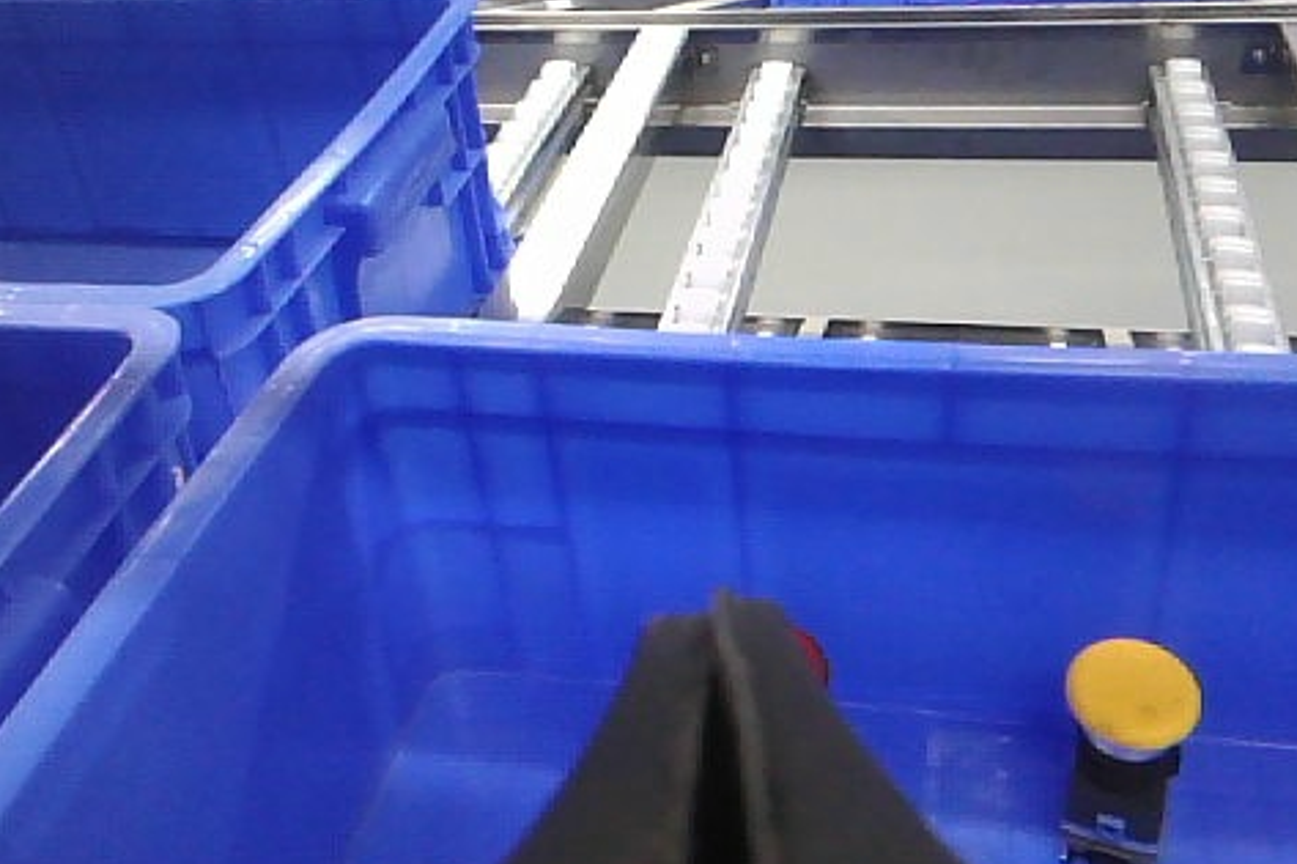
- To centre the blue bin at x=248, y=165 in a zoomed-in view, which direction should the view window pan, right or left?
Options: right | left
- left
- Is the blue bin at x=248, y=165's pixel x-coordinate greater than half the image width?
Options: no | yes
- no
